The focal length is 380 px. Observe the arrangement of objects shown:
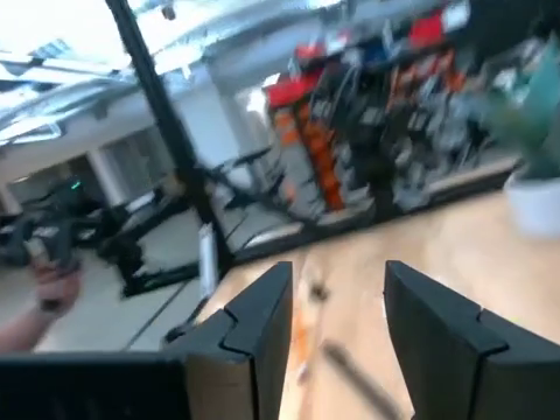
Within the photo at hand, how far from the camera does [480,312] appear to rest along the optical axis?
0.070 meters

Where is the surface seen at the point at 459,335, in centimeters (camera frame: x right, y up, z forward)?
(3.1, -2.2, 6.3)

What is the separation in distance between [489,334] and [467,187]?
2.410ft

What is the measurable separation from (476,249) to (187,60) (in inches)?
195.91

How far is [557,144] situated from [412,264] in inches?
9.41

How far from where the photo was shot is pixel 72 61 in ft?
13.854

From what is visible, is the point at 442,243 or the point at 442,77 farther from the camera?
the point at 442,77

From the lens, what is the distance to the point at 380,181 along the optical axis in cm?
72.6

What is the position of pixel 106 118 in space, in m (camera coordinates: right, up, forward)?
(-2.163, 1.148, 4.828)

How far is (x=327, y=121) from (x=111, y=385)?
55.8cm

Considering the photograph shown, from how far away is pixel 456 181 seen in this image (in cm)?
77.2

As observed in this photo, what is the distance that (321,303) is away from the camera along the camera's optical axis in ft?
1.745

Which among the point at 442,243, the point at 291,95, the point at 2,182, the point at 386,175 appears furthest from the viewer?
the point at 2,182

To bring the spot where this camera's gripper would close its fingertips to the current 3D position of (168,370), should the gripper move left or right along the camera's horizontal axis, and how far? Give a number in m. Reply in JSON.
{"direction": "left", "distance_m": 0.027}

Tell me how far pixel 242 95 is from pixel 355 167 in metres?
4.520

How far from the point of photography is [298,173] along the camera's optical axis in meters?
2.870

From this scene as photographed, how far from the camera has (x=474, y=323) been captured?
6.5 cm

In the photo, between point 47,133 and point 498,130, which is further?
point 47,133

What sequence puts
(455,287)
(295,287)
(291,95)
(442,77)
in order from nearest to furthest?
(455,287) < (295,287) < (442,77) < (291,95)

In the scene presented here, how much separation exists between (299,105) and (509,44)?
2.764m

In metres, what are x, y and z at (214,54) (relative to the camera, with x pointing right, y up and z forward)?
(-0.830, 1.981, 4.839)

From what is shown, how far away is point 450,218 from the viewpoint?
64.8cm

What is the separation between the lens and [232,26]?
15.555 feet

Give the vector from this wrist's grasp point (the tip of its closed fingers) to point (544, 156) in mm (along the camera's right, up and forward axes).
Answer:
(316, 86, 344)

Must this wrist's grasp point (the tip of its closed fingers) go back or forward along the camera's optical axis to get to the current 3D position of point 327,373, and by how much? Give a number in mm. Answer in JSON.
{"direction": "forward", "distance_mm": 278}

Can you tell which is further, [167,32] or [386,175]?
[167,32]

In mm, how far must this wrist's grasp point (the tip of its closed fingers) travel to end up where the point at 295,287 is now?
517
